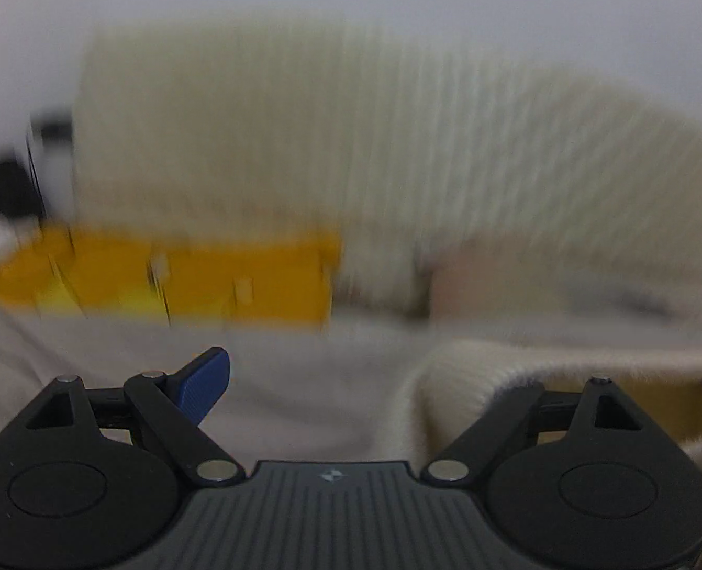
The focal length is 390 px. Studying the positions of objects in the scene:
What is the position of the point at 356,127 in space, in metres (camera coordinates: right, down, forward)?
(0.012, -0.293, 0.695)

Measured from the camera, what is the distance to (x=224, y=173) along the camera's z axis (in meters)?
0.73

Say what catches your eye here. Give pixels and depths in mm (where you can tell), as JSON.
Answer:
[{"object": "cream knit sweater", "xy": [465, 379]}, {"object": "yellow box", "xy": [167, 269], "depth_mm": 610}]

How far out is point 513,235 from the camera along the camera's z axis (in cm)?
75.7

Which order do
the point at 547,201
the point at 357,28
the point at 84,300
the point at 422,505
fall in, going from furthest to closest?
the point at 547,201 → the point at 357,28 → the point at 84,300 → the point at 422,505

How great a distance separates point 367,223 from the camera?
0.77 meters

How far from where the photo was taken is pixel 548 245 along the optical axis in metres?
0.76

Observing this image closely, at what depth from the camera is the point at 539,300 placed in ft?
2.06

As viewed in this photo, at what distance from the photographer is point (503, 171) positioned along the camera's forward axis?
713 mm

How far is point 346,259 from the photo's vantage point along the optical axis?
0.79 meters

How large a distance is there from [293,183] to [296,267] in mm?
179

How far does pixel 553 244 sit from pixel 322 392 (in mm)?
589

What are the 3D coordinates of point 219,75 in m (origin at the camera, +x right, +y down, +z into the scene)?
(-0.255, -0.410, 0.660)

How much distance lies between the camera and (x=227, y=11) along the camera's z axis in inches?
25.61

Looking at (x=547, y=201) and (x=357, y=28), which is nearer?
(x=357, y=28)

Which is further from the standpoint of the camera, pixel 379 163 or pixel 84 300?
pixel 379 163

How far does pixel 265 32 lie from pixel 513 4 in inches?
20.89

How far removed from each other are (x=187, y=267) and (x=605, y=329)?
0.68 metres
